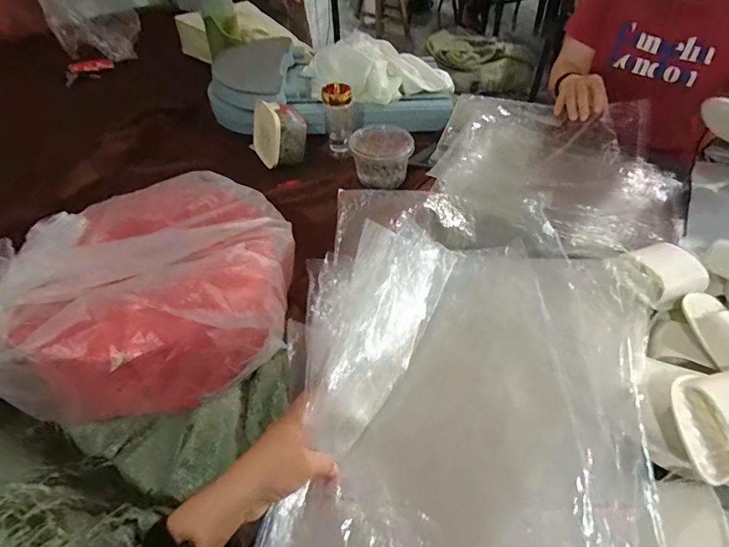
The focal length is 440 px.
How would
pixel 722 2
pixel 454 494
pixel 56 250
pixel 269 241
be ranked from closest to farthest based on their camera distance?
pixel 454 494 < pixel 56 250 < pixel 269 241 < pixel 722 2

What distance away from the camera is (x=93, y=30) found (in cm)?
114.4

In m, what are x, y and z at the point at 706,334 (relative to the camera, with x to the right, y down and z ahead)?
(0.397, 0.071, 0.477)

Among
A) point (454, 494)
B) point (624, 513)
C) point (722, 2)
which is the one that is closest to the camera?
point (624, 513)

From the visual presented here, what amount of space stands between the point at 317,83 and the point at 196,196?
1.598 feet

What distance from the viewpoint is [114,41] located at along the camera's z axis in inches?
46.87

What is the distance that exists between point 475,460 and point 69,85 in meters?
1.22

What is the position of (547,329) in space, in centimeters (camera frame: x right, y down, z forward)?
(19.8, 6.1, 45.8)

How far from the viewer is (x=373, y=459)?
42.6 centimetres

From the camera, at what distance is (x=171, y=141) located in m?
0.88

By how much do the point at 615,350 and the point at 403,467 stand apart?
0.24 m

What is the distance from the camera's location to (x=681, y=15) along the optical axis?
800mm

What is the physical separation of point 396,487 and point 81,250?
1.269 feet

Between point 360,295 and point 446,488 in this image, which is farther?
point 360,295

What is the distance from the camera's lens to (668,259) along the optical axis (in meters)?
0.55

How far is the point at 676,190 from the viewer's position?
2.403ft

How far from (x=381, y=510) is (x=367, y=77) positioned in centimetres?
76.2

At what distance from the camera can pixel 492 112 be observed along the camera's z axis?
86.0 centimetres

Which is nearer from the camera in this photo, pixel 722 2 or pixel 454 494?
pixel 454 494

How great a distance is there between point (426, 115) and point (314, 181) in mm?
288

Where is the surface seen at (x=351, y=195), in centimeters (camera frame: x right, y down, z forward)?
(-1.4, -9.9, 55.7)

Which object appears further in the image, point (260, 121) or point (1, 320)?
point (260, 121)

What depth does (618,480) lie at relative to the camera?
0.35 m
